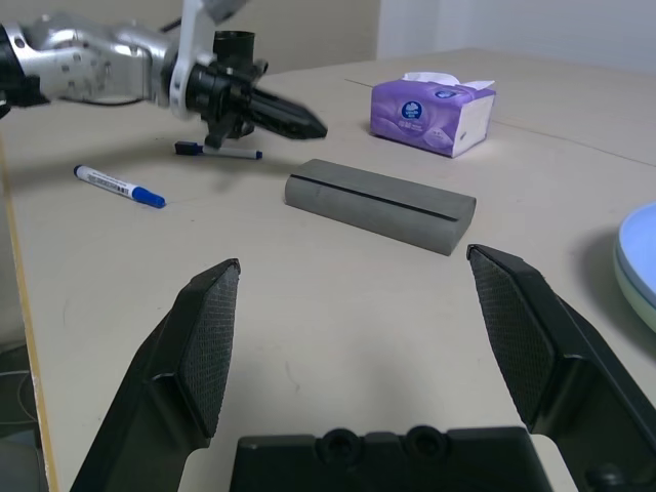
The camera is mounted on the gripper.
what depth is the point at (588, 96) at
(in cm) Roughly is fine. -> 69
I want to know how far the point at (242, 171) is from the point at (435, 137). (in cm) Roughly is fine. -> 22
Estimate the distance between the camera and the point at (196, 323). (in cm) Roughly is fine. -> 9
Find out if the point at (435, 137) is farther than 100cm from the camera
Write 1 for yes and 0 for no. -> 0
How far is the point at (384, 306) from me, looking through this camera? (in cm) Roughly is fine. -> 26
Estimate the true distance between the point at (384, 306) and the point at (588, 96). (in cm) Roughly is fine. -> 67
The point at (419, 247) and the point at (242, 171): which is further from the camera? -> point at (242, 171)
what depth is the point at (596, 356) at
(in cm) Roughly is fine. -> 8
